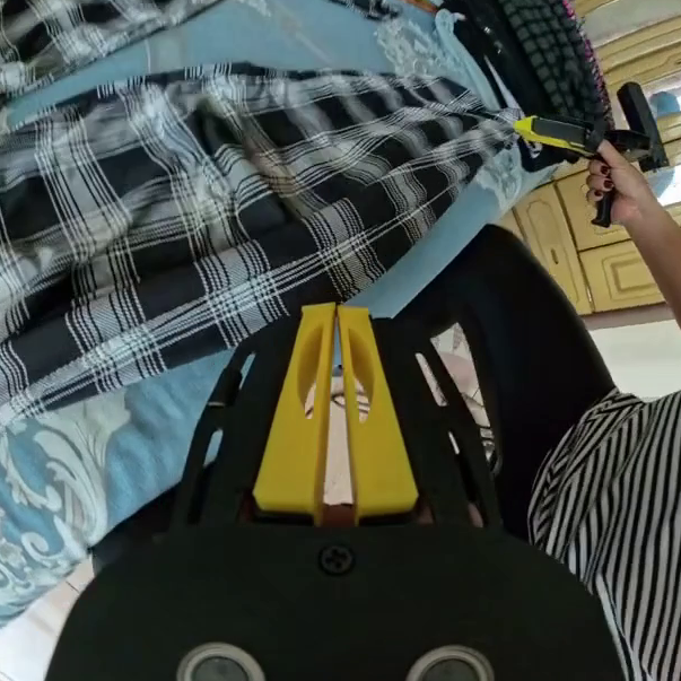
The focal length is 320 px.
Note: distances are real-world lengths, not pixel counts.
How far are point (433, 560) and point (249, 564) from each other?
33mm

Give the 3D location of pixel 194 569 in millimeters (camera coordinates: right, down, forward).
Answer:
(-26, 43, 46)

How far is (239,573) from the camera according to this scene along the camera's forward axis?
47mm

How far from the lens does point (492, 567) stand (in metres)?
0.047

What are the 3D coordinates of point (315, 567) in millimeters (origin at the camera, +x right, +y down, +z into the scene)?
(-4, 41, 48)

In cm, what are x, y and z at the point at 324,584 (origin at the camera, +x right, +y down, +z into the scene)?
(-0.3, 4.2, 4.6)

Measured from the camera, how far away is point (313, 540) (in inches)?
2.06

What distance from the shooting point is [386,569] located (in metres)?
0.048

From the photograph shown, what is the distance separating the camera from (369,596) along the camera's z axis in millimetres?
44

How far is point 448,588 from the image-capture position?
0.146ft

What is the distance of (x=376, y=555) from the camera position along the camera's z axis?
0.165 feet

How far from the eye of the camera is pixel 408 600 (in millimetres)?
43

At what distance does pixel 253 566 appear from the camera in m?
0.048
